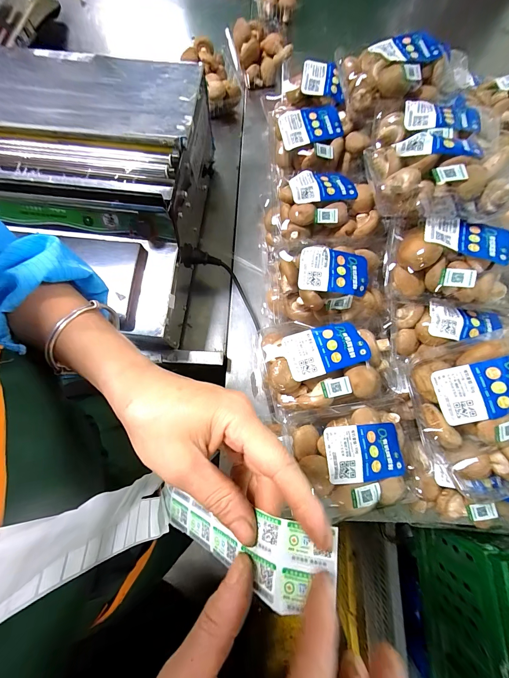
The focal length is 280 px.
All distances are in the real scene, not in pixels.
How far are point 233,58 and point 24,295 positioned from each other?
2.464 feet

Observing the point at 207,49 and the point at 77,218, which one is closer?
the point at 77,218

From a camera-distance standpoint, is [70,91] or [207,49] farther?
[207,49]

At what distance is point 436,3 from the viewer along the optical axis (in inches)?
41.51

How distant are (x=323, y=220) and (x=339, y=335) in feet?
0.607

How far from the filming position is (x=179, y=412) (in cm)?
15.8

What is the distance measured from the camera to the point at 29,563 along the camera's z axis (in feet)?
0.442

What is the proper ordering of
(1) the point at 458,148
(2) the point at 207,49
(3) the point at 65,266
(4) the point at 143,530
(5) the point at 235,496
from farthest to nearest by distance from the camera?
(2) the point at 207,49, (1) the point at 458,148, (4) the point at 143,530, (3) the point at 65,266, (5) the point at 235,496

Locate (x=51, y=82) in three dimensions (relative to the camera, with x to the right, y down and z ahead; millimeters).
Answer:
(-310, -391, 433)

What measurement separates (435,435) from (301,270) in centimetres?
25.6

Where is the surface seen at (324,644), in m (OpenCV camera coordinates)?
(0.028, 0.121, 0.113)

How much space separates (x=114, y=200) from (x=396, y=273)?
0.387m

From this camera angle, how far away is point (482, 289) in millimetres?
352

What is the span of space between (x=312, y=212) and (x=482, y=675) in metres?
0.755

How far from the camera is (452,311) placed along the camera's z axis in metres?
0.368

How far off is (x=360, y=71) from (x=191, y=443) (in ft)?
1.904

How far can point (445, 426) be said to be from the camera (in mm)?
314

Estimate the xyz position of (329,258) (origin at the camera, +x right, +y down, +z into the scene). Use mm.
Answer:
(97, -104, 368)

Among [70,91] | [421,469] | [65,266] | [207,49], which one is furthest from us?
[207,49]

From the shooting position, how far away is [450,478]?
379mm

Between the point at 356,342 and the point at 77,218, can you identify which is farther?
the point at 77,218

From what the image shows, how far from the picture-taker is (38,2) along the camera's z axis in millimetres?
678

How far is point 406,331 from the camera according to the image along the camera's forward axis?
0.405 m
